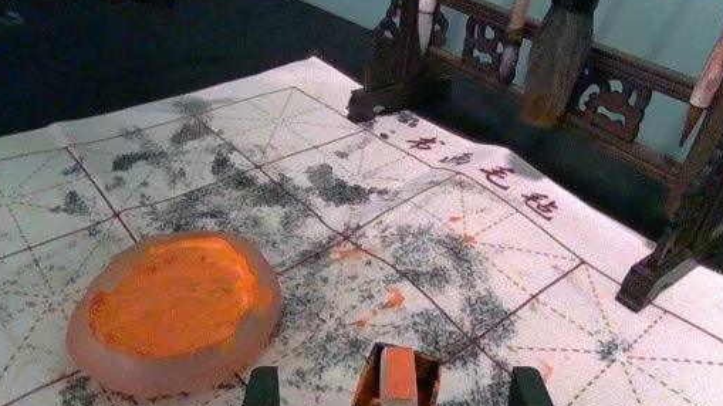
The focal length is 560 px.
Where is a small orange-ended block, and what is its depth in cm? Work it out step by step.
Location: (398, 398)
Edges: (379, 393), (416, 393)
Size in pixels = 416 - 379 = 37 px
Real size ~ 1.1 cm
Distance from the camera = focal length * real size / size in pixels = 560 * 1.1 / 37 = 16.6 cm
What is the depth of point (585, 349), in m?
0.269
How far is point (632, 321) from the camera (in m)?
0.288
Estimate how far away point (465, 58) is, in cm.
40.7
